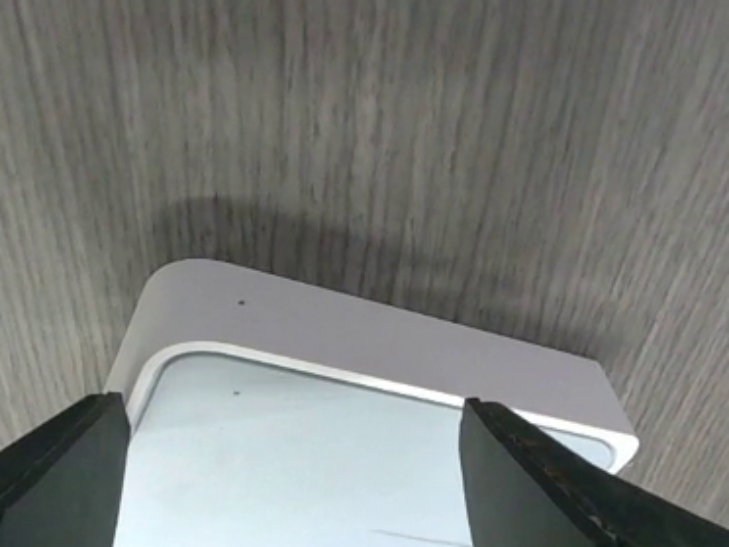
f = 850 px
viewer distance to point (655,520) (inches) = 3.6
deeper object, point (236,32) vs point (677,349) = point (677,349)
distance camera to point (89,208) (inches) = 5.6
point (677,349) to point (655,520) straight line (inches) = 4.3
deeper object, point (443,514) vs point (600,148) = point (443,514)
point (145,122) distance from viewpoint (inches) = 5.3
